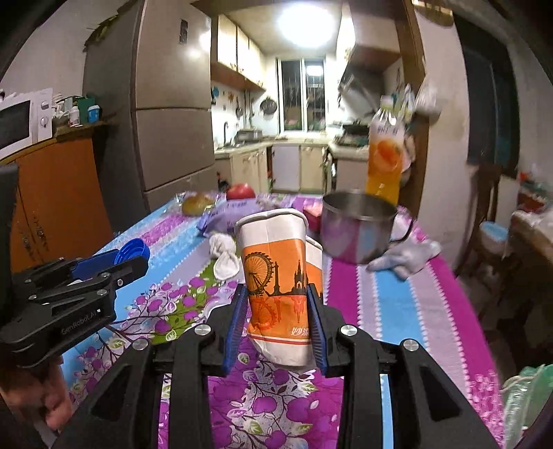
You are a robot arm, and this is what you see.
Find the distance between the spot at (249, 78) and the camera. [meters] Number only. 2.02
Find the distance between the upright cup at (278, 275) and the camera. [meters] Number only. 0.11
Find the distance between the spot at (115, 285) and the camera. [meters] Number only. 0.11
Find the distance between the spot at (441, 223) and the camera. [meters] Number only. 1.14
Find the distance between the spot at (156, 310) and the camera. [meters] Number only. 0.25
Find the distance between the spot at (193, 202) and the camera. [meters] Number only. 0.53
